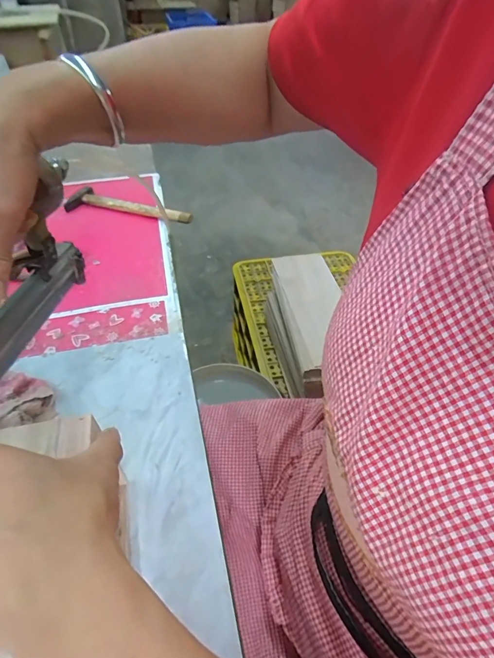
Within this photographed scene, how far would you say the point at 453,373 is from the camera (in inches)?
6.65

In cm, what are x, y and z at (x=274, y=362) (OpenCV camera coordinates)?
(6.9, 8.4, 96.6)

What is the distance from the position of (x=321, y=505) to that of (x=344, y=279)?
92.7 cm

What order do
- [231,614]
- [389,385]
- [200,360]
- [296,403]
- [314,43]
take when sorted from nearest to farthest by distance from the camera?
1. [389,385]
2. [314,43]
3. [231,614]
4. [296,403]
5. [200,360]

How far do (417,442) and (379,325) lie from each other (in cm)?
6.0

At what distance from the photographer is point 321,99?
277 mm

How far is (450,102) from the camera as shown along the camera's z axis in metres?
0.187

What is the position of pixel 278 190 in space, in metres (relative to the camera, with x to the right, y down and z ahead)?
(0.189, -0.826, 2.285)

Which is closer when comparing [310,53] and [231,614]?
[310,53]

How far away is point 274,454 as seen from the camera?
46.7cm

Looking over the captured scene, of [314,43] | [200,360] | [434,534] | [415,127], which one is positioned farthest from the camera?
[200,360]

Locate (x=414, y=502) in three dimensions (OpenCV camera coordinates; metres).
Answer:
(0.072, 0.075, 0.166)

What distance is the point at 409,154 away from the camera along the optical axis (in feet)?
0.697

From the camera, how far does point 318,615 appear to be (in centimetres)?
32.6

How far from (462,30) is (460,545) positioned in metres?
0.223

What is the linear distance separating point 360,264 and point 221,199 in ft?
6.459

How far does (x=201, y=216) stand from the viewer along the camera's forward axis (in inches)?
80.40

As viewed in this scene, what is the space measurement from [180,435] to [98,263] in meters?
0.345

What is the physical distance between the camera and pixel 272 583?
415 millimetres

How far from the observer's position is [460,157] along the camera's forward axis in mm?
180

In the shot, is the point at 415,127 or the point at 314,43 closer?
the point at 415,127

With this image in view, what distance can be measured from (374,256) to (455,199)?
2.46 inches

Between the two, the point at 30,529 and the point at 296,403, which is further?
the point at 296,403
